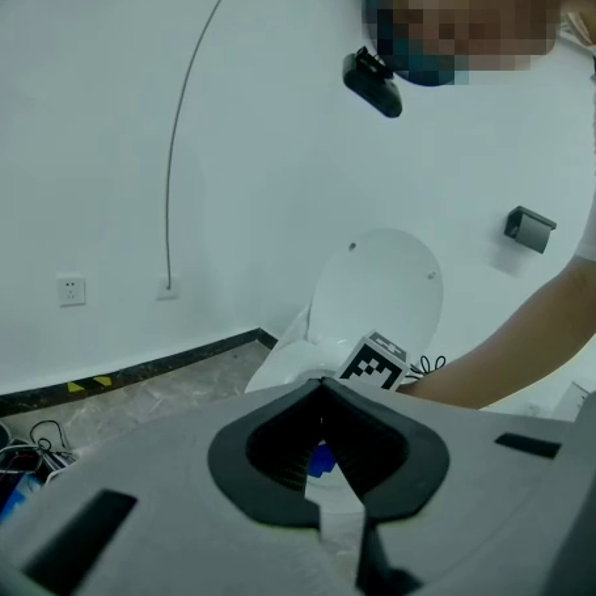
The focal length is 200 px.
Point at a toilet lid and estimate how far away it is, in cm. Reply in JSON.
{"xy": [381, 284], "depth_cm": 56.9}
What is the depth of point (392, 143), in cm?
78.0
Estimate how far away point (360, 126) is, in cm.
83.5
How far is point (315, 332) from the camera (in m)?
0.597
